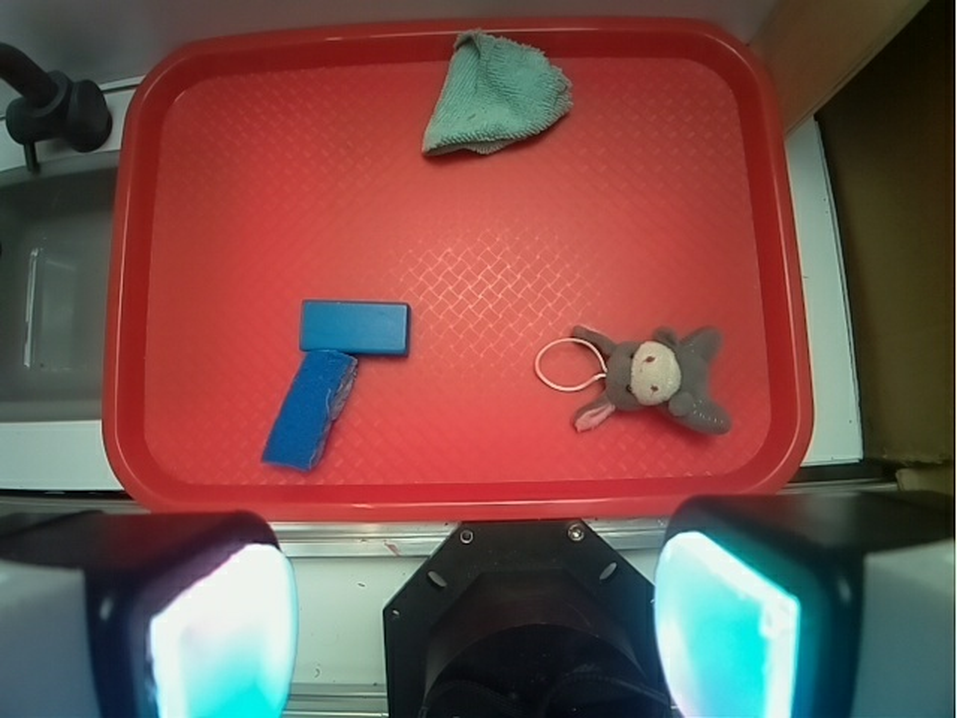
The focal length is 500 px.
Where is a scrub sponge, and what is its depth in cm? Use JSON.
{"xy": [311, 409], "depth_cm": 28.2}
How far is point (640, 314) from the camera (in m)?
0.298
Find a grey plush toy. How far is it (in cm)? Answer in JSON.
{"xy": [657, 377], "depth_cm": 26.8}
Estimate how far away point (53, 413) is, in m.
0.321
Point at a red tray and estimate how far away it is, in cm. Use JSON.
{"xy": [165, 271], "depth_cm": 30.9}
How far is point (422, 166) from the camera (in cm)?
31.1
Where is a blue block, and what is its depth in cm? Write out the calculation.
Pixel: (356, 328)
Edge pixels: (301, 328), (408, 328)
Apparent size = 408 − 301 = 107 px
True size ≈ 6.5 cm
Distance = focal length × true size / apparent size = 500 × 6.5 / 107 = 30.4 cm
